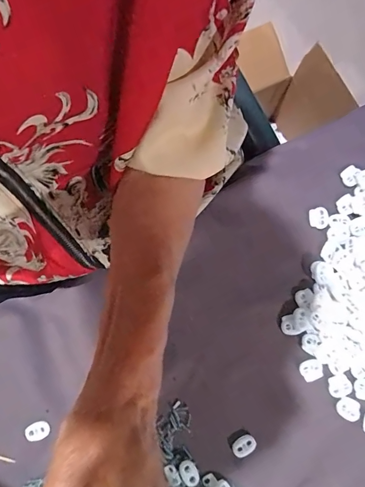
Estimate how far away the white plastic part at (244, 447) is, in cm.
35.4
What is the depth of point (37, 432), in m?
0.354
